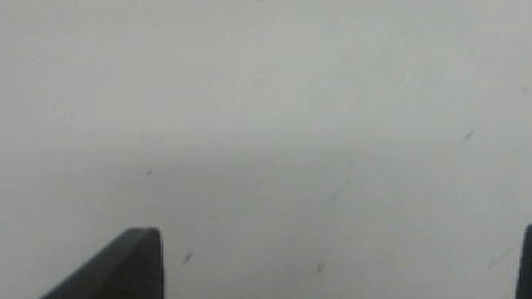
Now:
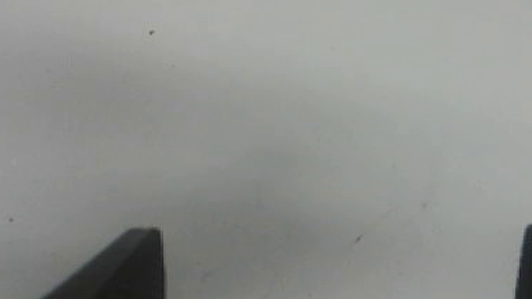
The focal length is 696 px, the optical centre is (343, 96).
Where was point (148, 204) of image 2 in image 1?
[267, 133]
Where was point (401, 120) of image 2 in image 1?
[480, 8]
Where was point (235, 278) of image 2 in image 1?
[362, 193]
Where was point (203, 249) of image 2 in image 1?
[326, 168]
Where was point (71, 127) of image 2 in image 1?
[184, 72]
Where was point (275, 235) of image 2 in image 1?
[390, 143]
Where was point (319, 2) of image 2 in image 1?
out of view
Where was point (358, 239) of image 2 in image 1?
[469, 134]
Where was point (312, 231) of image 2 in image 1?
[423, 133]
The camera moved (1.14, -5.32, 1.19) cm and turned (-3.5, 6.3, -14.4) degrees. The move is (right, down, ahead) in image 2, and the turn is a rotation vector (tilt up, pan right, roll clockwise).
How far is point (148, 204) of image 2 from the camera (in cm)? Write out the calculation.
Match in image 1: (267, 133)
Lens distortion: small
Corrected for the turn = (267, 133) rotated by (3.5, -6.3, 14.4) degrees = (188, 61)
Disparity in y = 61 − 204 = -143 px
Pixels from centre = 61 − 96 = -35 px
Depth = (focal length × move down − pixels from centre × move ahead) ÷ disparity = (696 × (-5.32) − (-35) × 1.19) ÷ (-143) = (-3702.72 − (-41.65)) ÷ (-143) = -3661.07 ÷ (-143) = 25.6 cm
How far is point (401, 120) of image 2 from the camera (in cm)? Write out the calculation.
Match in image 1: (480, 8)
Lens distortion: small
Corrected for the turn = (480, 8) rotated by (3.5, -6.3, 14.4) degrees = (426, -6)
Disparity in y = -6 − 120 = -126 px
Pixels from centre = -6 − 96 = -102 px
Depth = (focal length × move down − pixels from centre × move ahead) ÷ disparity = (696 × (-5.32) − (-102) × 1.19) ÷ (-126) = (-3702.72 − (-121.38)) ÷ (-126) = -3581.34 ÷ (-126) = 28.4 cm
